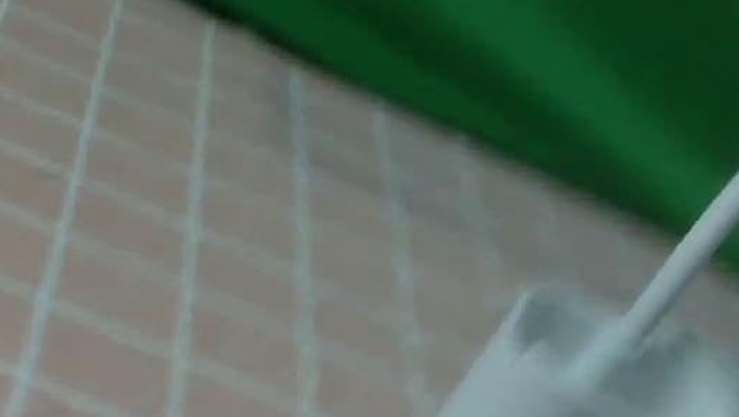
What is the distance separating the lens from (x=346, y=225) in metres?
0.55

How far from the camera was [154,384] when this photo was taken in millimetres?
392

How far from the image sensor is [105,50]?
58.1 cm

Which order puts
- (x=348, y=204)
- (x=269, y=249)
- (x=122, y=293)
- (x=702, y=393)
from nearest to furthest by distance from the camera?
(x=702, y=393) → (x=122, y=293) → (x=269, y=249) → (x=348, y=204)

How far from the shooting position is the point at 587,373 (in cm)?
36.1

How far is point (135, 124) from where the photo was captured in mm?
532

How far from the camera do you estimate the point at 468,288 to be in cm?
55.7

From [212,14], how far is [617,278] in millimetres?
250

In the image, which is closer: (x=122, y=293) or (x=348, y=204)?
(x=122, y=293)

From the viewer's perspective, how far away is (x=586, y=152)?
0.68 meters

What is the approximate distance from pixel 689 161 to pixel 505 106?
0.10m

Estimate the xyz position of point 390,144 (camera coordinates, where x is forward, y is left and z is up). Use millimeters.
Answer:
(649, -10, 32)

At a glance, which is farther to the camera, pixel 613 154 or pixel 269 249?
pixel 613 154

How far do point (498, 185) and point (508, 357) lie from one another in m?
0.34

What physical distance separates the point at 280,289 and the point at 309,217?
0.07 meters

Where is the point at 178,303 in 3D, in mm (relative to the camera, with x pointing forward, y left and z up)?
(436, 65, -33)

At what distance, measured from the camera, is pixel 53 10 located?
591 millimetres

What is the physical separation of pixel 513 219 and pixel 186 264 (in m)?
0.23

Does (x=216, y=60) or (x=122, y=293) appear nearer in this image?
(x=122, y=293)

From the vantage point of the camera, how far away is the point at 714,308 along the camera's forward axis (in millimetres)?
679

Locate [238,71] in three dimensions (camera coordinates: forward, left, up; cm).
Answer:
(63.7, 6.5, 6.8)

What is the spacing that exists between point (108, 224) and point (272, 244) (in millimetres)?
74

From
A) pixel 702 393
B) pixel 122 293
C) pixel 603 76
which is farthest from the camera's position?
pixel 603 76
